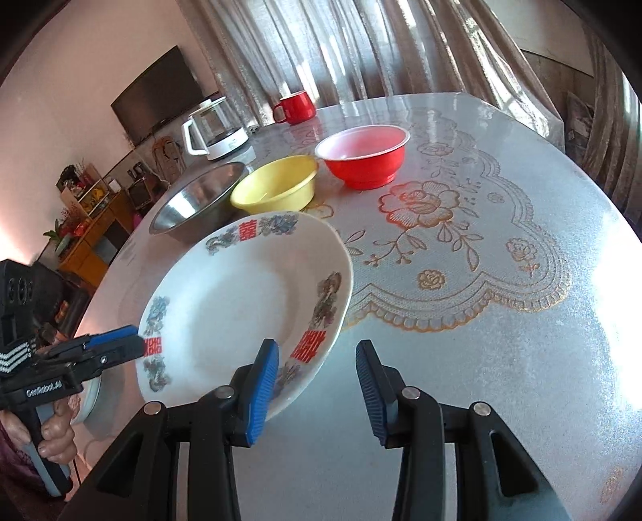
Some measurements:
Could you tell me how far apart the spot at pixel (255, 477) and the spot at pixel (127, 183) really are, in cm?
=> 312.6 cm
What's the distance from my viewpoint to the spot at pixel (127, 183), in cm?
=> 205.9 cm
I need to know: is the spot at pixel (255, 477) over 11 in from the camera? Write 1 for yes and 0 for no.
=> 0
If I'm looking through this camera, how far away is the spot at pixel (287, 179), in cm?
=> 31.9 cm
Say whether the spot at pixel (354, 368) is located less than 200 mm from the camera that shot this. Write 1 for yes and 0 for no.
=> 1
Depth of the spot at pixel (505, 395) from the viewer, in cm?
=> 10.5 cm
